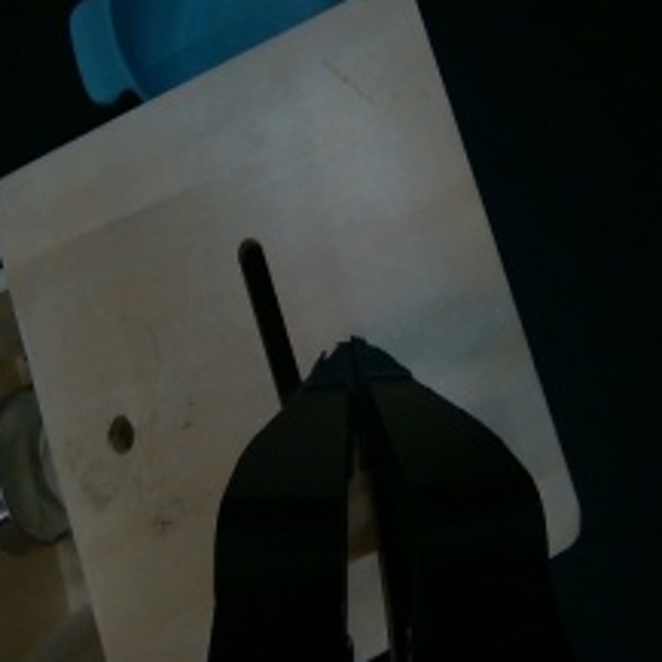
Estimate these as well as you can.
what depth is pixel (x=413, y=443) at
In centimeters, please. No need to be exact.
Roughly 9 centimeters
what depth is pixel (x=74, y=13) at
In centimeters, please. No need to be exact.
Roughly 19 centimeters
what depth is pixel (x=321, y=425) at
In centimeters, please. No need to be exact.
Roughly 10 centimeters
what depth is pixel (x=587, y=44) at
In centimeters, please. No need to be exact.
Roughly 25 centimeters
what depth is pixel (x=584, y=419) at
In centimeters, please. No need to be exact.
Roughly 24 centimeters
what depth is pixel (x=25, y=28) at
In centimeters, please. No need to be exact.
Roughly 25 centimeters
